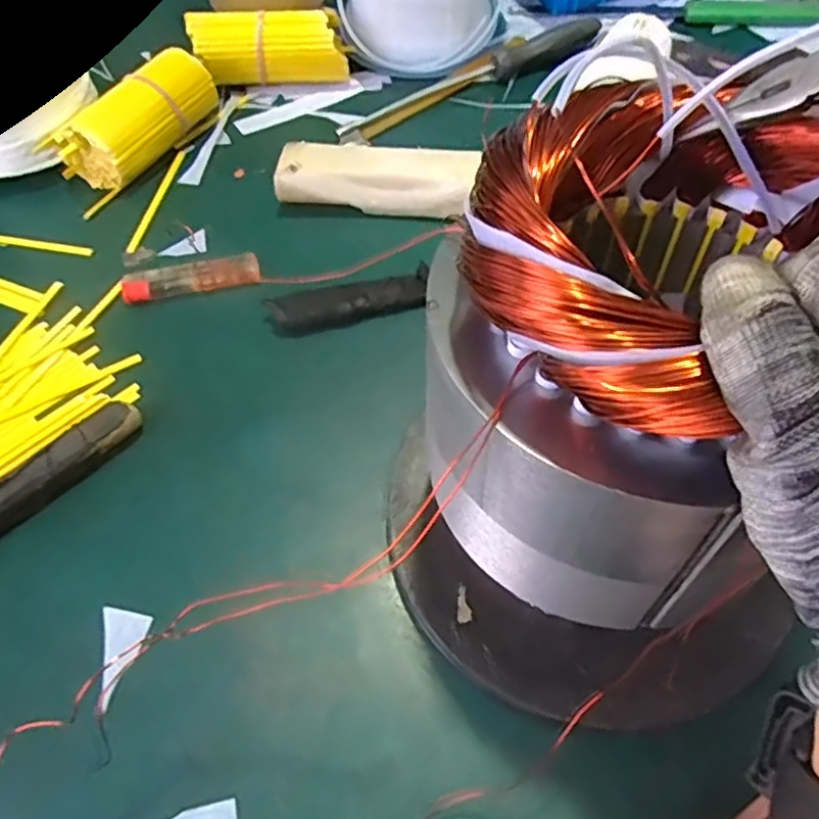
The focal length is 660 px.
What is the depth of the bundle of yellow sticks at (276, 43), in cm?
54.9
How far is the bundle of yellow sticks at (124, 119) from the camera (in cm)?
48.8
